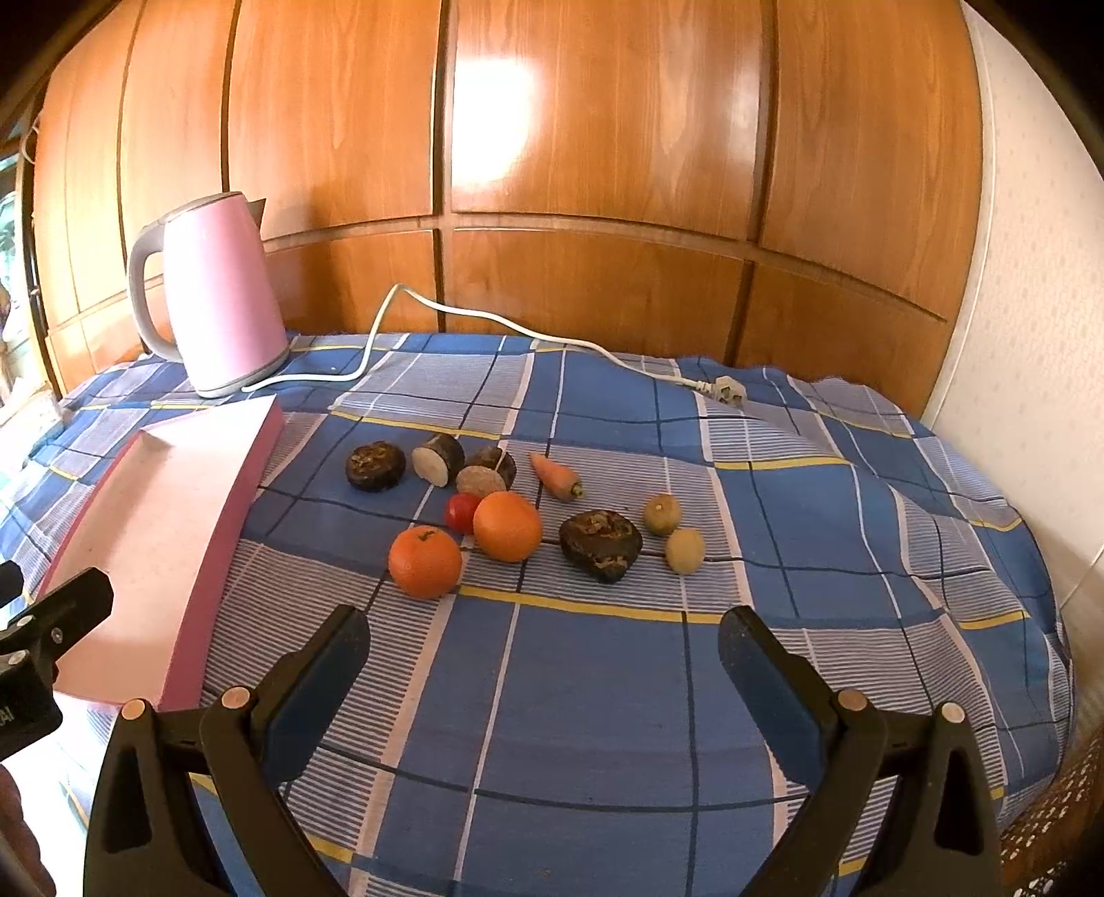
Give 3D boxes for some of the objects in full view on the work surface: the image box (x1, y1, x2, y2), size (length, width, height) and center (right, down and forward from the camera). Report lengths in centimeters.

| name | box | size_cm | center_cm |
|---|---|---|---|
| orange fruit | [388, 525, 462, 599] | [3.7, 2.7, 3.0] | [-6.6, 6.2, 20.8] |
| orange fruit | [473, 491, 542, 563] | [3.6, 2.9, 3.0] | [-2.4, 4.7, 23.5] |
| dark brown mushroom | [559, 510, 642, 584] | [4.5, 3.5, 2.5] | [2.9, 5.6, 23.3] |
| small yellow-green fruit | [664, 527, 706, 575] | [2.2, 2.1, 1.8] | [7.9, 6.2, 23.8] |

